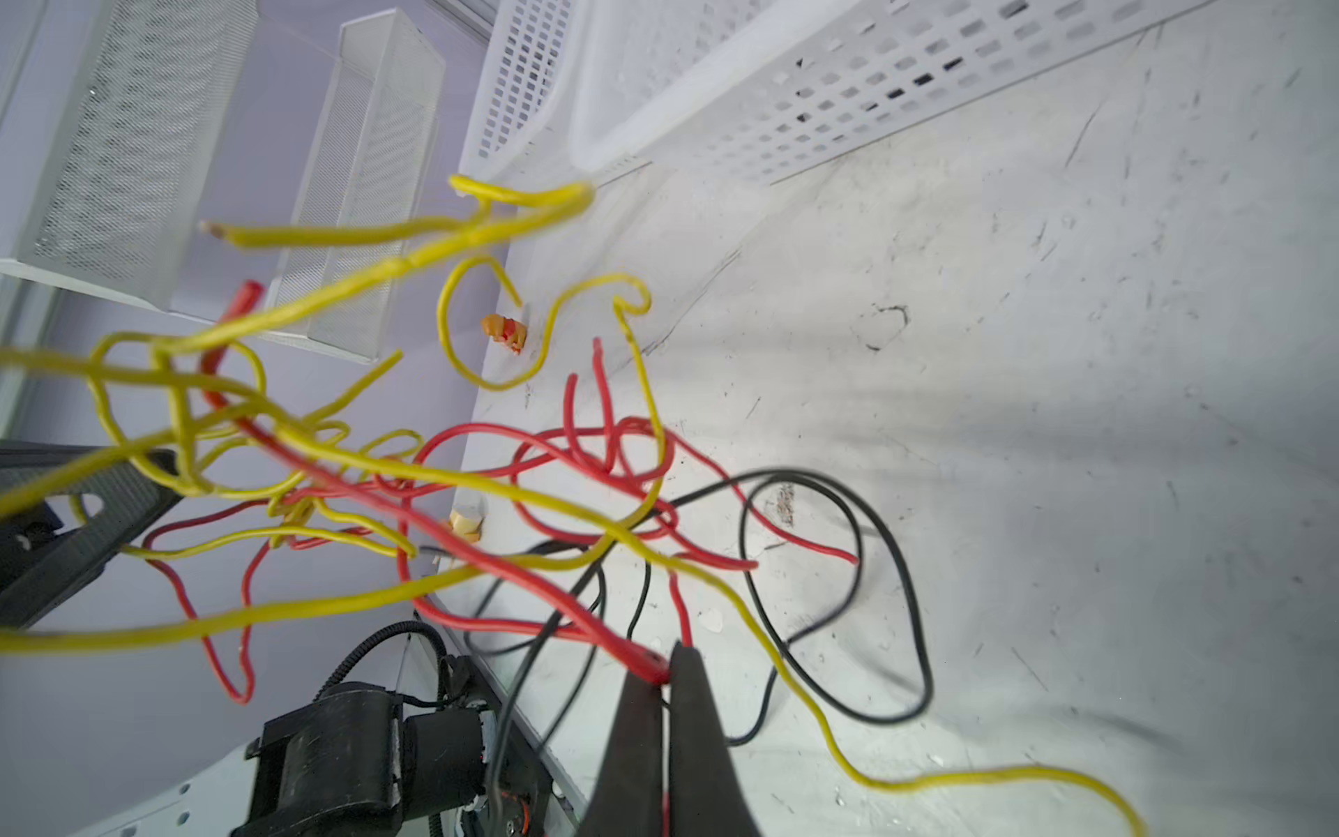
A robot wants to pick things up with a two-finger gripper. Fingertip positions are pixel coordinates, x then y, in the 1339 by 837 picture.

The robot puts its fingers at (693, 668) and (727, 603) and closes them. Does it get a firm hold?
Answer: No

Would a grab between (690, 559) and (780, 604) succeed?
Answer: Yes

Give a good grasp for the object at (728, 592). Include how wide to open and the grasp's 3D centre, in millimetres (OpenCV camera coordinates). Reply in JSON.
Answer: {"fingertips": [[717, 641], [721, 521]], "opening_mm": 40, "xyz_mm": [22, 61, 177]}

